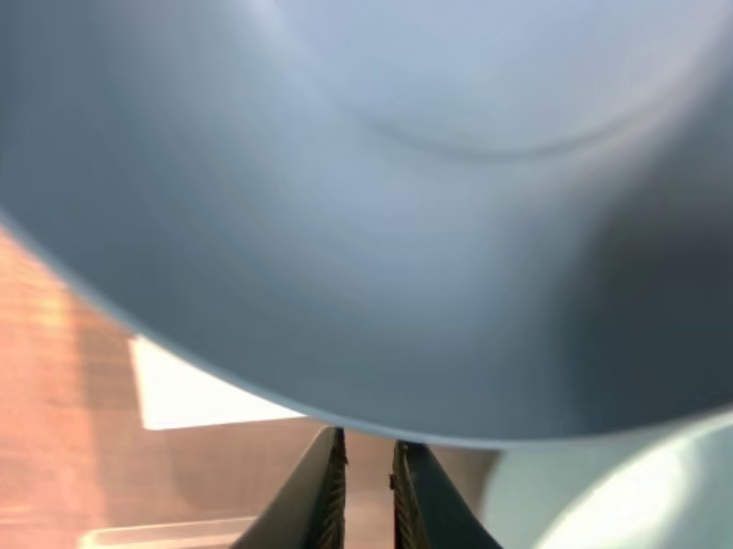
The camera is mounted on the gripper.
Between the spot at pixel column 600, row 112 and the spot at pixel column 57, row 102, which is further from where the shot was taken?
spot at pixel column 600, row 112

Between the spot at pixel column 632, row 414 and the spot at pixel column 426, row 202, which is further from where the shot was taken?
spot at pixel column 426, row 202

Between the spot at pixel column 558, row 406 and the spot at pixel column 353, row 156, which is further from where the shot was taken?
spot at pixel column 353, row 156

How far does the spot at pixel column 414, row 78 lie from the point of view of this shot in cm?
12.9

